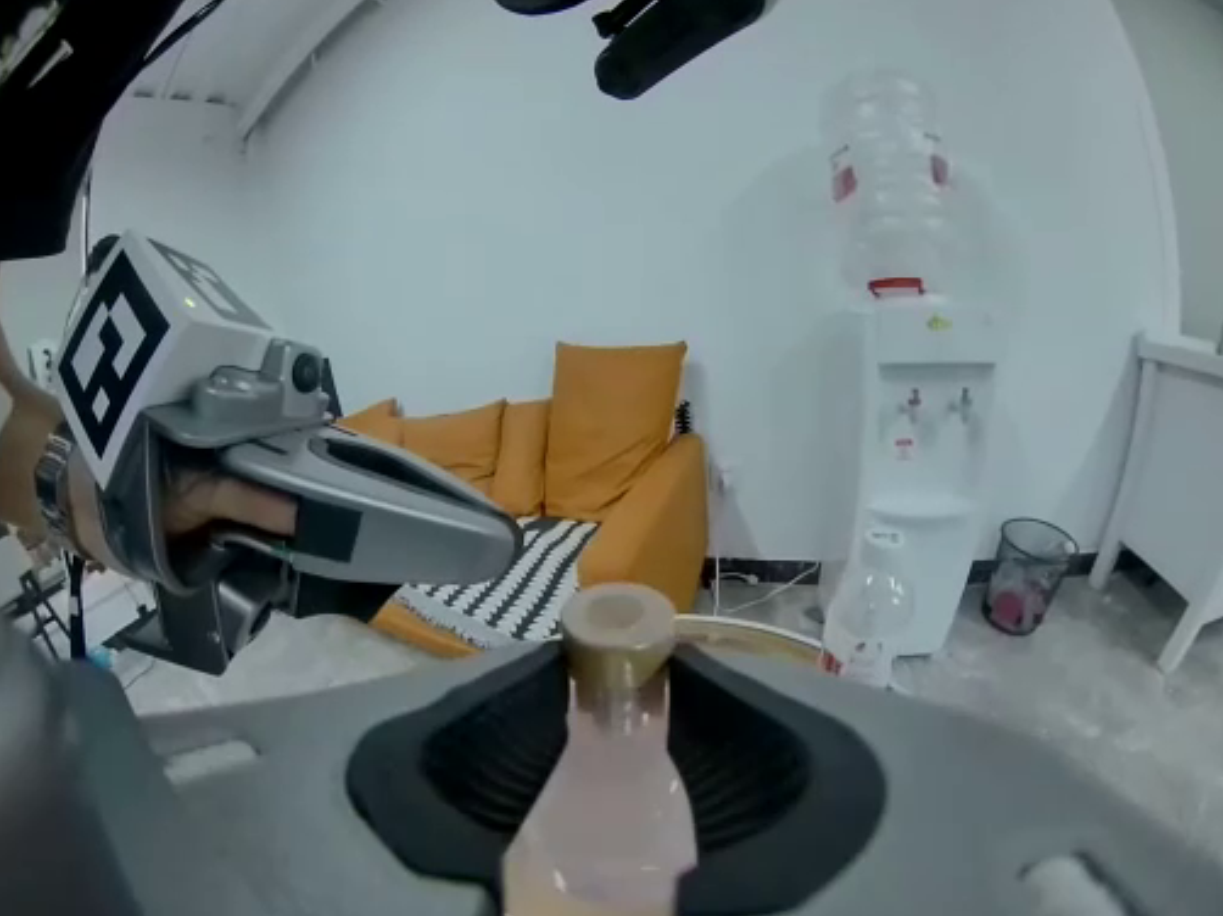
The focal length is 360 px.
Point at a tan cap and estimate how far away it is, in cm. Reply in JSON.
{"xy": [620, 629], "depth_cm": 9.8}
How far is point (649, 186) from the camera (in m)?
0.872
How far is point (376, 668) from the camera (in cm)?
101.2
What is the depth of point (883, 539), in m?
0.220
